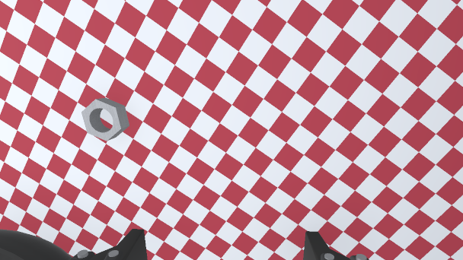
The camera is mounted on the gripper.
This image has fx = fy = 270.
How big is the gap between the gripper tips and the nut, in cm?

10.0

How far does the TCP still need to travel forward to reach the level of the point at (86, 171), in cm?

1.6

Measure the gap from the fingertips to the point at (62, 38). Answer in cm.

14.3

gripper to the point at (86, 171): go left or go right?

left

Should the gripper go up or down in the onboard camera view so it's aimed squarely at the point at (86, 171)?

up

